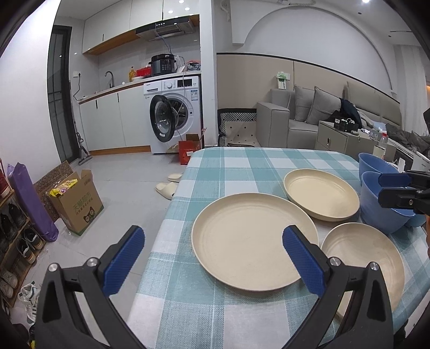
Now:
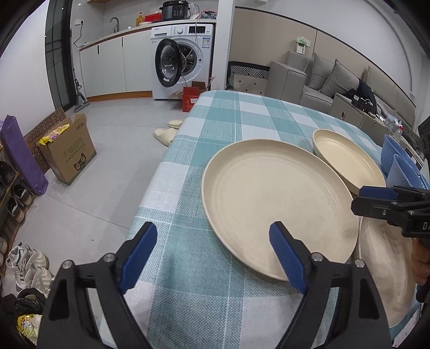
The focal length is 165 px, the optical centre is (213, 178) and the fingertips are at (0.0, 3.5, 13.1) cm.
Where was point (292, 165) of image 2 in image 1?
[263, 209]
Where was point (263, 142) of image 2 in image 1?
[239, 196]
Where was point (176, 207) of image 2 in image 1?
[176, 250]
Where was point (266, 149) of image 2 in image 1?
[242, 201]
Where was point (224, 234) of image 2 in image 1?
[207, 264]
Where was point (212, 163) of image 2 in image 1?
[199, 217]
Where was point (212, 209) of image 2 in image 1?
[199, 249]
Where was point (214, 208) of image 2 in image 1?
[201, 248]
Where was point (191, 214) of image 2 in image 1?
[187, 254]
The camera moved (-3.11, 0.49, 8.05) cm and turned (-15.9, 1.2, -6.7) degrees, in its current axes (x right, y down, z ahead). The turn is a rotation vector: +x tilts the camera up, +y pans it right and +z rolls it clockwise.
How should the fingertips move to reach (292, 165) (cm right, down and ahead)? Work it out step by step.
In image 1: (263, 209)
Lens distortion: too large to triangulate
Depth by eye ~ 22.4 cm
Right of the camera ~ 11.6 cm
Down from the camera ~ -2.0 cm
From the fingertips = (right, down, depth) - fingertips = (11.6, -2.0, 22.4) - (0.0, 3.5, 13.1) = (11.6, -5.5, 9.3) cm
Is that point where the fingertips would close? no
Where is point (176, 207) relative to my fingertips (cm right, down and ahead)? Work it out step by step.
In image 1: (176, 250)
Lens distortion: too large to triangulate
Depth by eye ~ 16.9 cm
Right of the camera ~ -3.9 cm
Down from the camera ~ 3.1 cm
From the fingertips = (right, down, depth) - fingertips = (-3.9, 3.1, 16.9) - (0.0, 3.5, 13.1) = (-3.9, -0.4, 3.8) cm
Is that point where the fingertips would close? no
